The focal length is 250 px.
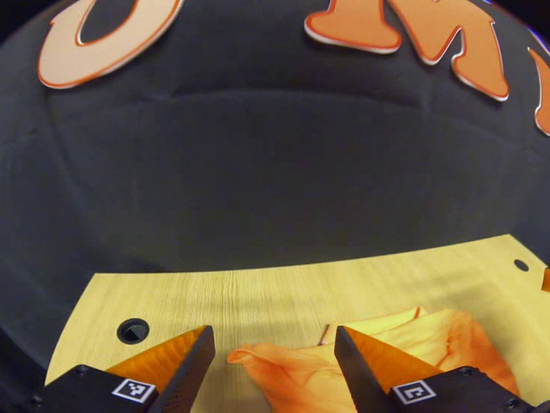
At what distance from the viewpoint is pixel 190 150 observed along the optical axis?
28.0 cm

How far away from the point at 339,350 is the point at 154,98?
0.332 meters

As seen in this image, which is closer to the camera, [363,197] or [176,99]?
[176,99]

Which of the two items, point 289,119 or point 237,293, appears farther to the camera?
point 237,293

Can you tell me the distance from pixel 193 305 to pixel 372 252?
0.327m

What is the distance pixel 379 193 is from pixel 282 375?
1.018 feet

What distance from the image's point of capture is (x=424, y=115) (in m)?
0.261

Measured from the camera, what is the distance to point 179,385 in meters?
0.068

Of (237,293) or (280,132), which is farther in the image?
(237,293)

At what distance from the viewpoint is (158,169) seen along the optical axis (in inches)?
11.45

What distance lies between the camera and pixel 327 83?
9.47 inches

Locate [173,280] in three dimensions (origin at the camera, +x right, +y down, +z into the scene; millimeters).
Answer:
(-181, 145, 378)

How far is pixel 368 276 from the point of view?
15.07 inches

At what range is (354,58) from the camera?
0.718 feet

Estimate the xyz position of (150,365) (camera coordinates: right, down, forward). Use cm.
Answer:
(-6.0, 8.2, 7.8)

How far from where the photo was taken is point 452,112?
0.831 feet

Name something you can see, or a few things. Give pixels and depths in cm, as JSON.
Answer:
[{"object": "orange shirt", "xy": [312, 401], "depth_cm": 17.6}, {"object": "pale wooden table", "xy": [260, 299], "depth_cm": 34.3}]

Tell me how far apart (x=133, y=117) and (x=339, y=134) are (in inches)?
10.18
